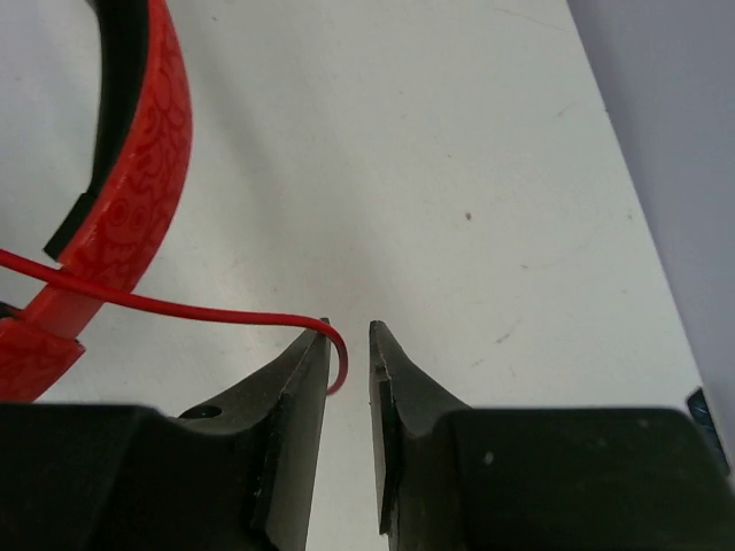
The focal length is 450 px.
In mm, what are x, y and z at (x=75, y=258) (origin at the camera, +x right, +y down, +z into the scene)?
(-61, -5, 93)

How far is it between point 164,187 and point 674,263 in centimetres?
53.0

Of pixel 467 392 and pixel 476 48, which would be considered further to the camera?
pixel 476 48

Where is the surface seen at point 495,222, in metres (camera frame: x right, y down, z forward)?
(0.115, -0.054, 0.406)

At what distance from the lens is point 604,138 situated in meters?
0.468

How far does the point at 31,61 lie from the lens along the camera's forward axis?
0.282 m

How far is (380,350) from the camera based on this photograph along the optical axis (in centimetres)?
11.3

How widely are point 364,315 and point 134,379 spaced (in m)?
0.165

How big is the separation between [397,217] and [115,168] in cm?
28.6

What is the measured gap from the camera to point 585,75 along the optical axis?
0.466 m

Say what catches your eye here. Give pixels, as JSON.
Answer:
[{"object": "cord", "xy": [172, 308]}]

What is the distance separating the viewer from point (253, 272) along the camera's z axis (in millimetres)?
322

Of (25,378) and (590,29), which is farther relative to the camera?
(590,29)

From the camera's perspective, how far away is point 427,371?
0.368 m

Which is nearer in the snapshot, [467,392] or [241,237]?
[241,237]

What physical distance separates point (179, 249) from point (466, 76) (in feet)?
0.962

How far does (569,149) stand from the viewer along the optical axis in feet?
1.468

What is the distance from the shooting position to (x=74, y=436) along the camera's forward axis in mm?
32
